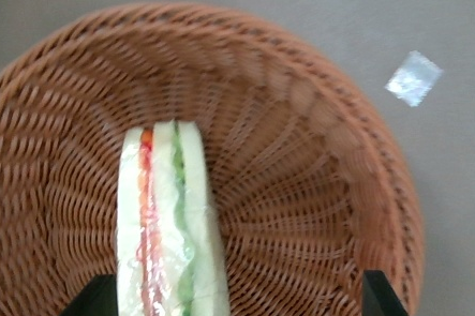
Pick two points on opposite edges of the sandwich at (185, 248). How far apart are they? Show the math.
Actual size ≈ 5.6 cm
Edge pixels: (117, 248), (222, 248)
Apparent size = 222 - 117 = 105 px
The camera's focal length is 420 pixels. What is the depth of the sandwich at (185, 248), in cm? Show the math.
Depth = focal length * actual size / apparent size = 420 * 5.6 / 105 = 22.4 cm
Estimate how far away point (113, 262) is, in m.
0.300
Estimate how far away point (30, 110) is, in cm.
26.5
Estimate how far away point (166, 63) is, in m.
0.273
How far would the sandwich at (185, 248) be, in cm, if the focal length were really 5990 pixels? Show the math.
Depth = focal length * actual size / apparent size = 5990 * 5.6 / 105 = 319.5 cm
